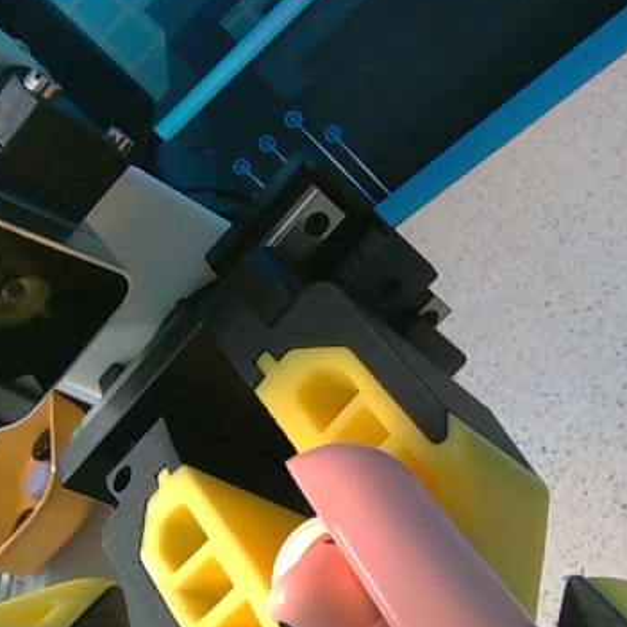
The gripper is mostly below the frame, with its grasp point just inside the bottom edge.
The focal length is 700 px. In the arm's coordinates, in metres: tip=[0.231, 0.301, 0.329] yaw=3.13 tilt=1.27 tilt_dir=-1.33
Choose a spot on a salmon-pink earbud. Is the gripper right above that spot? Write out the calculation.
Salmon-pink earbud: pixel (320, 604)
Where the gripper would land: (358, 620)
Gap right in the picture ≈ -0.005 m
Gap up in the picture ≈ 0.003 m
Picture right, in the arm's axes = (cos(yaw), sin(yaw)) = (cos(3.13), sin(3.13)) = (-1.000, 0.012)
Picture up, in the arm's axes = (-sin(yaw), cos(yaw)) = (-0.012, -1.000)
Move = gap right × picture right + gap up × picture up = -0.005 × (-1.000, 0.012) + 0.003 × (-0.012, -1.000) = (0.005, -0.003) m
New position = tip + move = (0.231, 0.301) + (0.005, -0.003) = (0.236, 0.298) m
Length of the move = √(0.005² + (-0.003)²) = 0.006 m
Lined up (within 0.02 m)? 0.006 < 0.02, so yes
